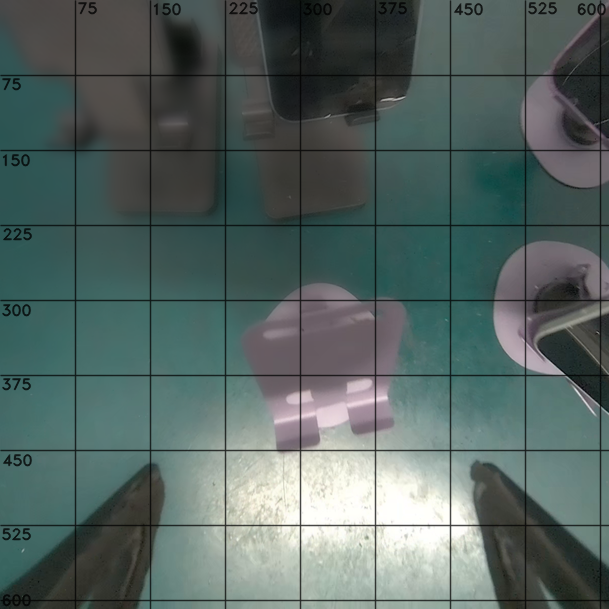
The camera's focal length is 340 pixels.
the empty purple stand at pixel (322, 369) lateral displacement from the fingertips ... Right 4 mm
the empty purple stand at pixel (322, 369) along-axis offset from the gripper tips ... 49 mm
